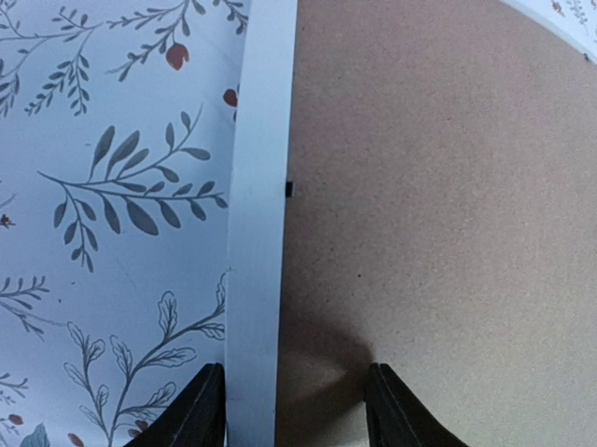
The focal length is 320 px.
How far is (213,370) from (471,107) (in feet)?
0.428

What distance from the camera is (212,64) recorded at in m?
0.097

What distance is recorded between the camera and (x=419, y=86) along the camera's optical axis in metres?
0.102

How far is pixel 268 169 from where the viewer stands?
9.0cm

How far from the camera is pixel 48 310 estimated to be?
0.085 meters

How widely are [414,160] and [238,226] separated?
6.2 centimetres

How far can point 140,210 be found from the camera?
92 millimetres

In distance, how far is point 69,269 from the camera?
8.7 cm

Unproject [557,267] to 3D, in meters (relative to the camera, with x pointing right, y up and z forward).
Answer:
(0.123, -0.023, 0.114)

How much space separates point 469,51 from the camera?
10.7 cm

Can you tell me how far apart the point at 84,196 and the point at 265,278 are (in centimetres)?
6.5

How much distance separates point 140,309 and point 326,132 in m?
0.082

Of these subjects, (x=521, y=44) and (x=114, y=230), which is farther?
(x=521, y=44)

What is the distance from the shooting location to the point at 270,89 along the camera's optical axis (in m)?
0.091

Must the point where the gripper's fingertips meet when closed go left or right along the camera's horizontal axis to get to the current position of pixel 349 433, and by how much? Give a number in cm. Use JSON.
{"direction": "right", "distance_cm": 1.9}

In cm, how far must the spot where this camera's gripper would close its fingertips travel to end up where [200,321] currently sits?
3.6

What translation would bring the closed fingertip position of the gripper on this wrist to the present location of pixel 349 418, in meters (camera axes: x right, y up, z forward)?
(0.019, -0.019, 0.002)

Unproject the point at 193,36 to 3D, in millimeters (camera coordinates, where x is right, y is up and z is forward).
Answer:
(-36, 64, 95)

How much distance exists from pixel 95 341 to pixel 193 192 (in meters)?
0.062

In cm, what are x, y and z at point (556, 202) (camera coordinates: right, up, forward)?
(12.1, 0.8, 11.4)

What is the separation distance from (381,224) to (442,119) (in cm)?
4.6

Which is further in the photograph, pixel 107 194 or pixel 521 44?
pixel 521 44

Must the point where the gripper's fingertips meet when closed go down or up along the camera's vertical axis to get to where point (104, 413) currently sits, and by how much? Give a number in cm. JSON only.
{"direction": "down", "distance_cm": 1.9}

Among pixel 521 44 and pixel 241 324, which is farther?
pixel 521 44

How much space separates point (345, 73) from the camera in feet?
0.322
